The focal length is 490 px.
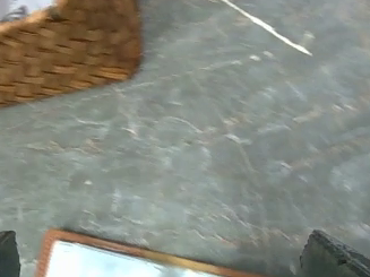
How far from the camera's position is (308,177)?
24.4 centimetres

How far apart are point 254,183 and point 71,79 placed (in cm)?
11.6

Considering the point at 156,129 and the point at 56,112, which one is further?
the point at 56,112

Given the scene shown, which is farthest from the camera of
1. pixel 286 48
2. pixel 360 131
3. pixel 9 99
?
pixel 9 99

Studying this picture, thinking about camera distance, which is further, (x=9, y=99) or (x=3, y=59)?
(x=9, y=99)

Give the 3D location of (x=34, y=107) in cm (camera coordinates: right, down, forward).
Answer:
(-9.2, -1.8, 29.9)

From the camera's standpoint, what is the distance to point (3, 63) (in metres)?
0.249

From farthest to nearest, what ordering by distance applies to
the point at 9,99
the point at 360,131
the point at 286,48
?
the point at 9,99 > the point at 286,48 > the point at 360,131

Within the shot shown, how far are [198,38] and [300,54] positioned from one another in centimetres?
5.7

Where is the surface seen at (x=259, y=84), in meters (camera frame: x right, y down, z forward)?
(0.039, -0.028, 0.263)

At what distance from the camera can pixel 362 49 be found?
253 mm

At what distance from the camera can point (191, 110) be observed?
0.270m

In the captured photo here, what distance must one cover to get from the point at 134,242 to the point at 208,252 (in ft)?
0.137

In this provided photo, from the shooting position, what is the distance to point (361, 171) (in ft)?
0.782

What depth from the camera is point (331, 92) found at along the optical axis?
25.2cm

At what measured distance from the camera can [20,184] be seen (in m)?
0.289

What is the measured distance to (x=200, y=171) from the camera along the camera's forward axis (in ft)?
0.854

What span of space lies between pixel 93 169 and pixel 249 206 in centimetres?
9.2

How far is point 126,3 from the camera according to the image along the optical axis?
0.273 meters

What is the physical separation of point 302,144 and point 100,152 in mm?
112

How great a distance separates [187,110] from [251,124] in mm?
37

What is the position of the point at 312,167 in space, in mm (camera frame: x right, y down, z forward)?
(63, 15, 245)
